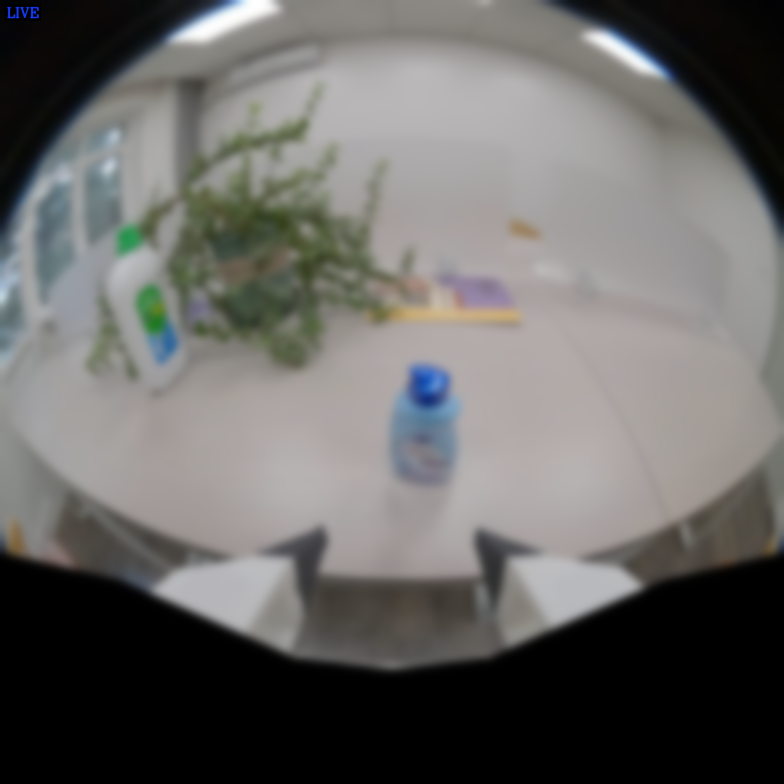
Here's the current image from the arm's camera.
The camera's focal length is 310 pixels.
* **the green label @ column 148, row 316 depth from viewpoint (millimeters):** 310
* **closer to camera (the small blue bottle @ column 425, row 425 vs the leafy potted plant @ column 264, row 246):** small blue bottle
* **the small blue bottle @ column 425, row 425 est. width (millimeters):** 45
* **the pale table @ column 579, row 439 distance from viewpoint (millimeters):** 280
